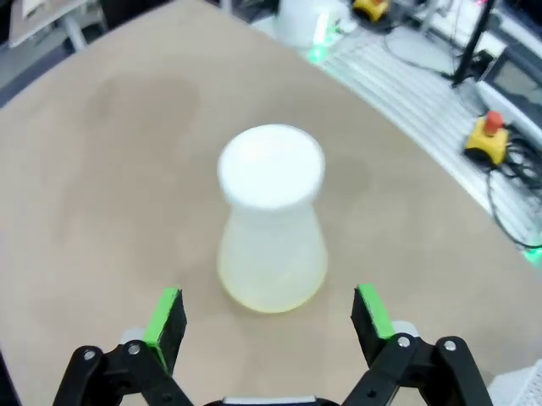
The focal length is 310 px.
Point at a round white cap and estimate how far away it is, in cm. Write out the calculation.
Location: (272, 165)
Opposite edges: (218, 167), (323, 167)
Apparent size = 323 − 218 = 105 px
Real size ≈ 5.2 cm
Distance = focal length × real size ÷ apparent size = 310 × 5.2 ÷ 105 = 15.4 cm
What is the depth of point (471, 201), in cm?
32.7
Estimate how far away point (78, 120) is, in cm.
40.9
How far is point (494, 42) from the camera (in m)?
0.670
